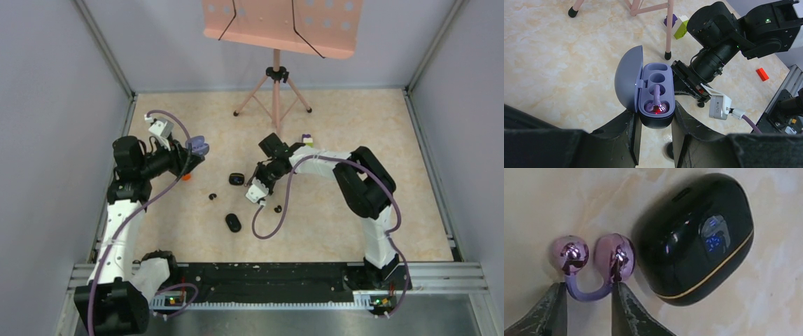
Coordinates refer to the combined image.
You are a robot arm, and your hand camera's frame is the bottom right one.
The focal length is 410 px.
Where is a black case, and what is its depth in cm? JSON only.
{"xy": [695, 237], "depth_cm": 15.2}
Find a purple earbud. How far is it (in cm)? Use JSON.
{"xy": [574, 253], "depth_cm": 14.5}
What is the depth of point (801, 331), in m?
0.27
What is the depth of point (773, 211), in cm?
21.2
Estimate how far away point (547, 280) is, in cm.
14.8
